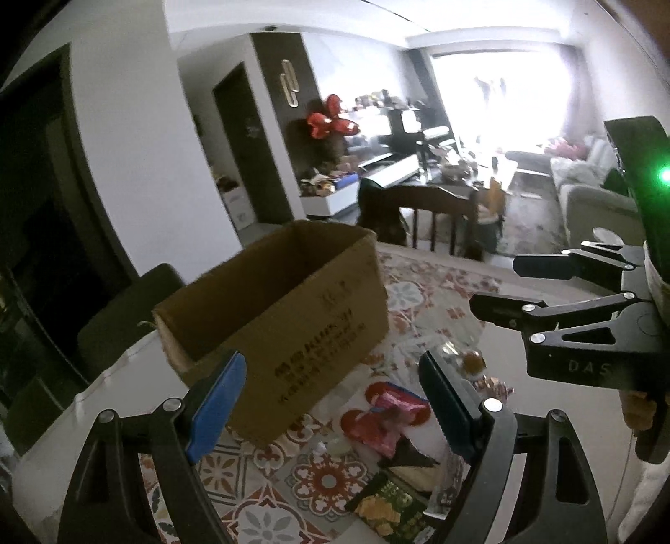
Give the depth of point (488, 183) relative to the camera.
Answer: Around 1.643 metres.
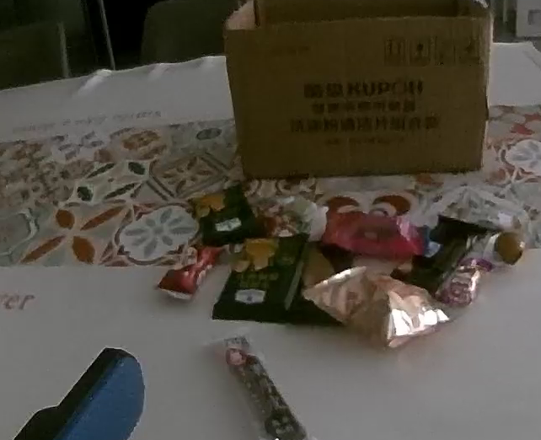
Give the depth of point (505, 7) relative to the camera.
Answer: Around 3.347 metres.
